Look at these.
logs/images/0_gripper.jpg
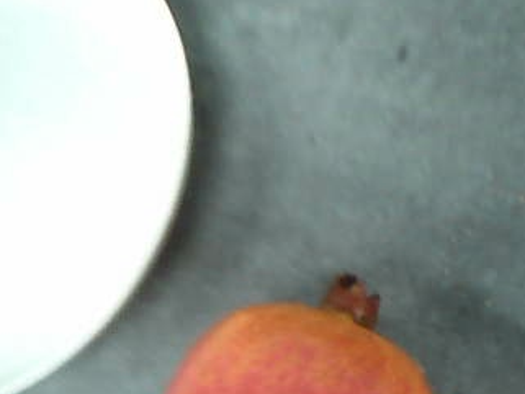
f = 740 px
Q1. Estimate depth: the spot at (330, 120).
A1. 26.1 centimetres.

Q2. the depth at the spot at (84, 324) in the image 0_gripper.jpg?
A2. 24.5 centimetres.

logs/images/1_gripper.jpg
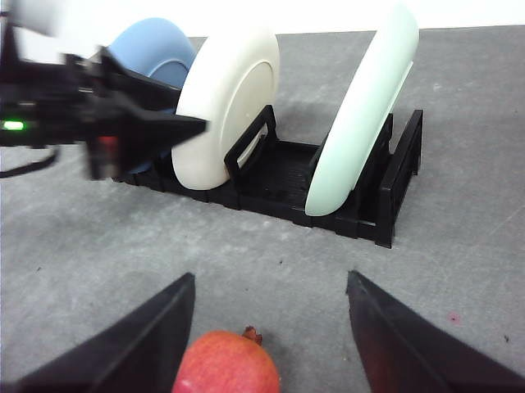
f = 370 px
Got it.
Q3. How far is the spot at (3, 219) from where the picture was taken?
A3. 52.8 centimetres.

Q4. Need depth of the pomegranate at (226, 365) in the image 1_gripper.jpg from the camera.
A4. 23.7 centimetres.

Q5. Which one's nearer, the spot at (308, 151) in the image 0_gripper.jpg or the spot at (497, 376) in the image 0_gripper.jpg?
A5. The spot at (497, 376) in the image 0_gripper.jpg.

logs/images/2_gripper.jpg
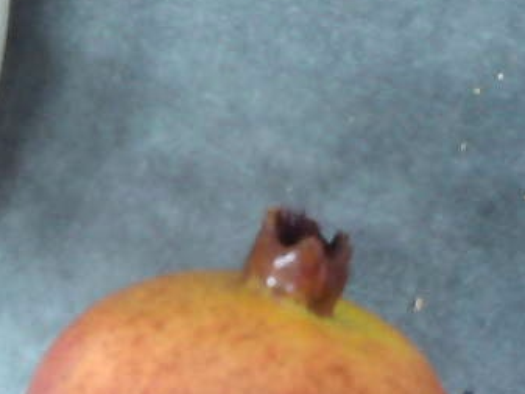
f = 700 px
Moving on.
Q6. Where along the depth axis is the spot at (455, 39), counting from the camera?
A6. 14.2 centimetres.

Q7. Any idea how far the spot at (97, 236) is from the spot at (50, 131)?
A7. 2.5 centimetres.

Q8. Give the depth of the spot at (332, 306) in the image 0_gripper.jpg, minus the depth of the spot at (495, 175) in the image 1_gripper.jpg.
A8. -17.9 centimetres.

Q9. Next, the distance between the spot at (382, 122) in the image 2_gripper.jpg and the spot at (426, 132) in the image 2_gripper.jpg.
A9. 0.9 centimetres.

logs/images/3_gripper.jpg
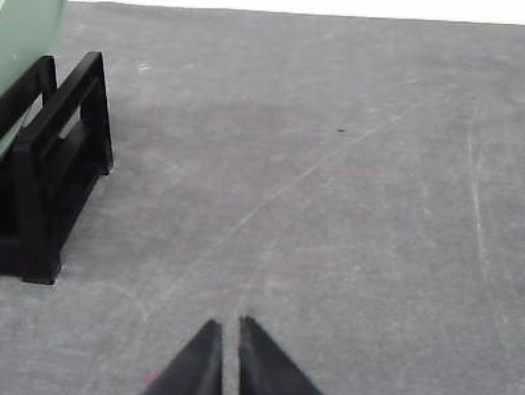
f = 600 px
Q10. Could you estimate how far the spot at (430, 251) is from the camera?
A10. 33.4 centimetres.

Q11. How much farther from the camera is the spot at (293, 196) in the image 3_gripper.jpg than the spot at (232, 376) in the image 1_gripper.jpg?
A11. 13.8 centimetres.

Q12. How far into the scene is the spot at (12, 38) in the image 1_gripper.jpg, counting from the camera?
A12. 26.7 centimetres.

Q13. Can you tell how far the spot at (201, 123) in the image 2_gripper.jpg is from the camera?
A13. 15.1 centimetres.

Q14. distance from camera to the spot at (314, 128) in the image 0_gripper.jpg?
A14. 26.2 centimetres.

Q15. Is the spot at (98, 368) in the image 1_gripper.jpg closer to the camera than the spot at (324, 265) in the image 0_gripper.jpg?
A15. Yes.

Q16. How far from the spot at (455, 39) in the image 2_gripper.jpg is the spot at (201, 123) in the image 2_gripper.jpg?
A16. 5.3 centimetres.

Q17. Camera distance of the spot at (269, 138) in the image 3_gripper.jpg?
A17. 43.1 centimetres.

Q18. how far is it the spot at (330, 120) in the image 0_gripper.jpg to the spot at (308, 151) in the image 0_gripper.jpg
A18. 1.3 centimetres.

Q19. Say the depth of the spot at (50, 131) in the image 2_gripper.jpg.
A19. 15.6 centimetres.

